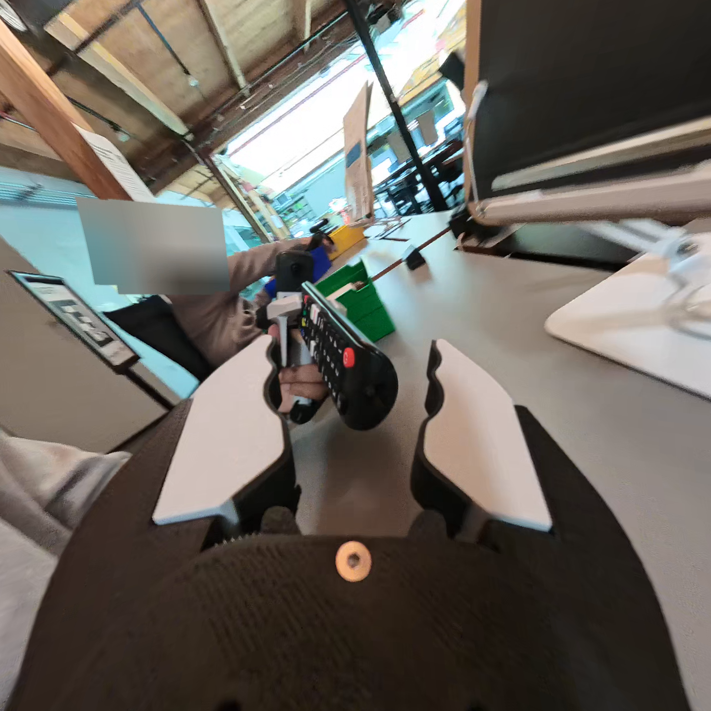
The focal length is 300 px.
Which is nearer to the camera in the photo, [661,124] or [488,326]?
[661,124]

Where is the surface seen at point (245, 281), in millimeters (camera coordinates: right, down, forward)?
(-395, -265, 1072)

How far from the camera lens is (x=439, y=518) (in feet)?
0.198

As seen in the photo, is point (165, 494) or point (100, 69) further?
point (100, 69)

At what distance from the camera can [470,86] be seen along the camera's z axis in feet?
0.845

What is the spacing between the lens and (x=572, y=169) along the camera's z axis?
16.8cm

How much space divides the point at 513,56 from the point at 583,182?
0.112m

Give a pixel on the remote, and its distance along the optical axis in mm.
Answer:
(342, 354), 152 mm

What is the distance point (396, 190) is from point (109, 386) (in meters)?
4.839

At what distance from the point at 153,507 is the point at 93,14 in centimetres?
478.6

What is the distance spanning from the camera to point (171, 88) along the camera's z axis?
422.9 centimetres

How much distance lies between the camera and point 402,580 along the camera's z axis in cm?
4.8

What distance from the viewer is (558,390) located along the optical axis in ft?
0.791

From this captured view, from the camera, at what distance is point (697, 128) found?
11.5 centimetres

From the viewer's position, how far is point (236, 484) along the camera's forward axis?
0.067m

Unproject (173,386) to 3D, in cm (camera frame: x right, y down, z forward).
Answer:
(-248.1, 42.7, 406.7)

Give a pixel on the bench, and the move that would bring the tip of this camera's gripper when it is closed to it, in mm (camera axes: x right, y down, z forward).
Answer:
[500, 346], offset (157, -3, 176)

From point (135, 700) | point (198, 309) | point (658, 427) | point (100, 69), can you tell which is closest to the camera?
point (135, 700)

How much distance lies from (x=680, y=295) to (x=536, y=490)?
287 mm
